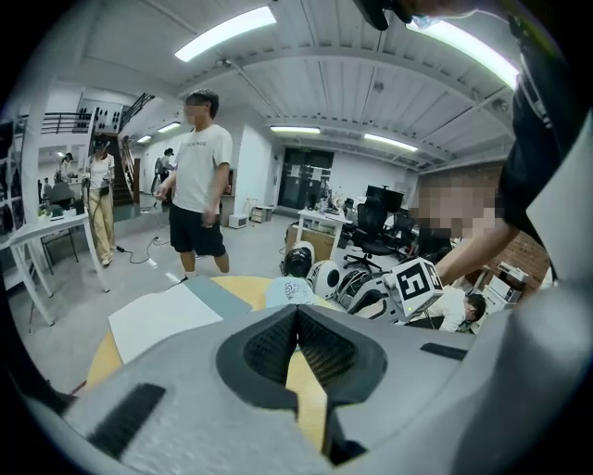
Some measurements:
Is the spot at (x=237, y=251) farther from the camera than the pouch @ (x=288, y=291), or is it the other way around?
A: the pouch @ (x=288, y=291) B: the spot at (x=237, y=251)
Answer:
B
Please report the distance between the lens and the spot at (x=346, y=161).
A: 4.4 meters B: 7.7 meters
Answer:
A
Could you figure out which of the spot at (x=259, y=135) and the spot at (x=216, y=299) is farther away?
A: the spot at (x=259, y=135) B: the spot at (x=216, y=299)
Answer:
A
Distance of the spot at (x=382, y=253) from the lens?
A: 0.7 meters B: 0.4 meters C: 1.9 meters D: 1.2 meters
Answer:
C
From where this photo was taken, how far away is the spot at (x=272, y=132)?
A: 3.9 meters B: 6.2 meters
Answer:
A
